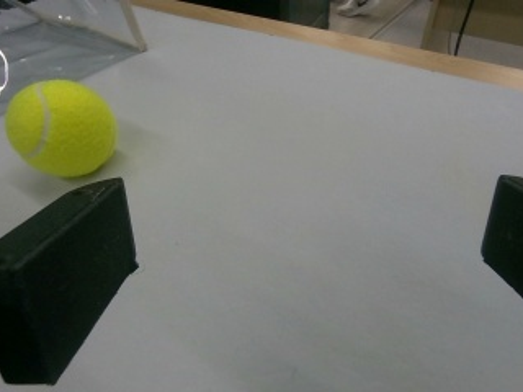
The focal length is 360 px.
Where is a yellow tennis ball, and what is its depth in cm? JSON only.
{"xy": [59, 118], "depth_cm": 22.3}
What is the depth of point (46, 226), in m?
0.066
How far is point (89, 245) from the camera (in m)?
0.072
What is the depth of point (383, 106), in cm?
32.0
